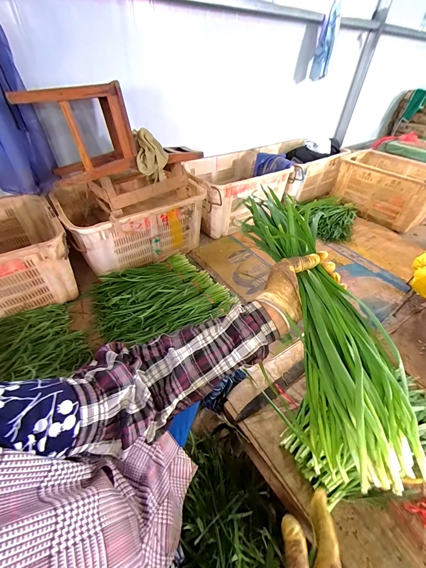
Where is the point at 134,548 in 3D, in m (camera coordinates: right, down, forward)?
(-0.073, 0.247, 0.234)

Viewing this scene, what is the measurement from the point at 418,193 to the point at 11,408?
1963 millimetres

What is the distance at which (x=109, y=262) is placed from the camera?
3.691 feet

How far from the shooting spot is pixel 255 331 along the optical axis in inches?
12.39

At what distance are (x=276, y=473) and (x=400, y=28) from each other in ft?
9.204

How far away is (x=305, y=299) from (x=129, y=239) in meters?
0.973

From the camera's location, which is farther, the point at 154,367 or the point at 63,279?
the point at 63,279

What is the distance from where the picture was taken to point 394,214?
63.62 inches

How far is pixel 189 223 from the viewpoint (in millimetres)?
1306

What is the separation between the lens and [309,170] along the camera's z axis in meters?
1.649

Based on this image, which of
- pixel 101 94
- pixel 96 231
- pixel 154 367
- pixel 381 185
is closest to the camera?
pixel 154 367

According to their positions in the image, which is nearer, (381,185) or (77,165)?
(77,165)

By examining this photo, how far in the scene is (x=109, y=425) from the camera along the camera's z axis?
26.8 cm

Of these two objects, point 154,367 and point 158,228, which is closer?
point 154,367

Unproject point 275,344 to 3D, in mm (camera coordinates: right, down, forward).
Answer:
(256, 249, 1024)

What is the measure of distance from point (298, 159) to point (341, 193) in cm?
42.5

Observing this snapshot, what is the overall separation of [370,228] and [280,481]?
1717 millimetres

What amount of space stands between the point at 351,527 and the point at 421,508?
14.2cm

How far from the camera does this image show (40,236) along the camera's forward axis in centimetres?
118.8

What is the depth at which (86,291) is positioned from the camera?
3.787ft

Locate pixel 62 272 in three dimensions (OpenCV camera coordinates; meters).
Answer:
(-0.602, -0.044, 0.998)

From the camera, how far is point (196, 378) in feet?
1.063

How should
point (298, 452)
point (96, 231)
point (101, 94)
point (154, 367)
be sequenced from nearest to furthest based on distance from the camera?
point (154, 367) → point (298, 452) → point (101, 94) → point (96, 231)
